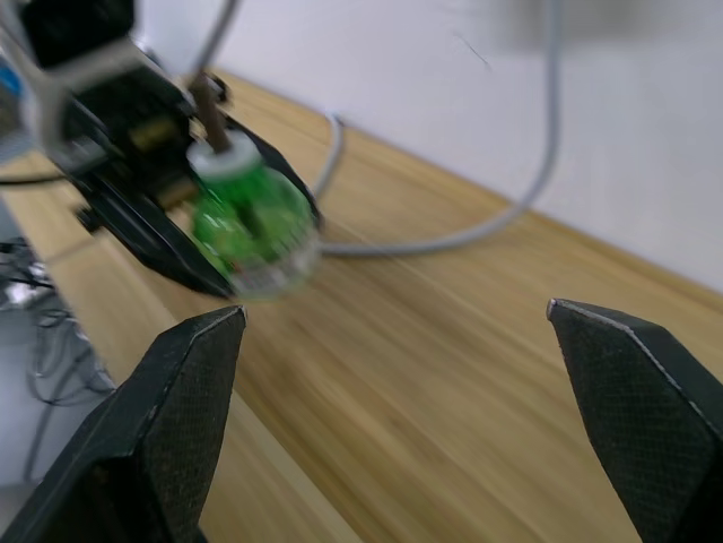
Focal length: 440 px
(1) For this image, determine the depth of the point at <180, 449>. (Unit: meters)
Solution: 0.067
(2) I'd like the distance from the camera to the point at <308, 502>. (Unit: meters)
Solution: 0.248
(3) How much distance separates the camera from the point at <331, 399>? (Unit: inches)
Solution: 11.1
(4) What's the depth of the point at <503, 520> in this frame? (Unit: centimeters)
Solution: 22.3
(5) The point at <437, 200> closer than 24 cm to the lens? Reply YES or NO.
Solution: NO
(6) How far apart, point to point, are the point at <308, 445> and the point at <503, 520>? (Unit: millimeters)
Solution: 116
